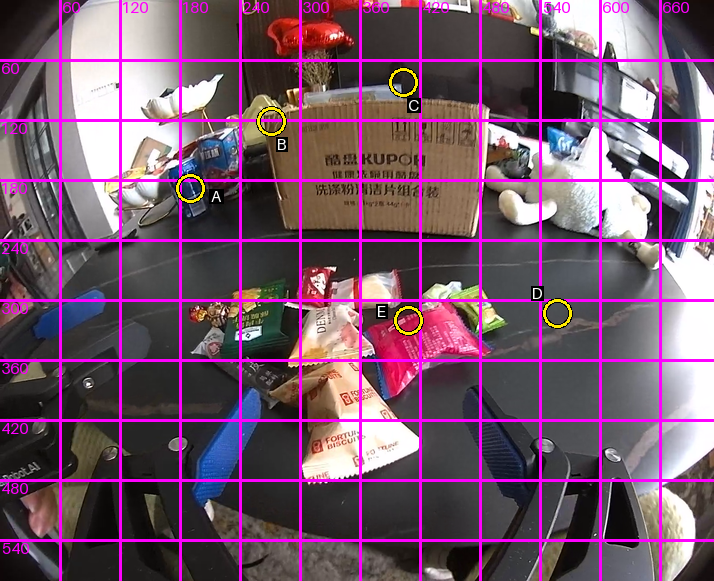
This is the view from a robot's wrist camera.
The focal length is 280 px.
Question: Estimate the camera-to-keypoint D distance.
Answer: 211 millimetres

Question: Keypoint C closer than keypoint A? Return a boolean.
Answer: False

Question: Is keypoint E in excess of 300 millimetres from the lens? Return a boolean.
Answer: False

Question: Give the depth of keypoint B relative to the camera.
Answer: 225 millimetres

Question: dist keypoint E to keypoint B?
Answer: 240 millimetres

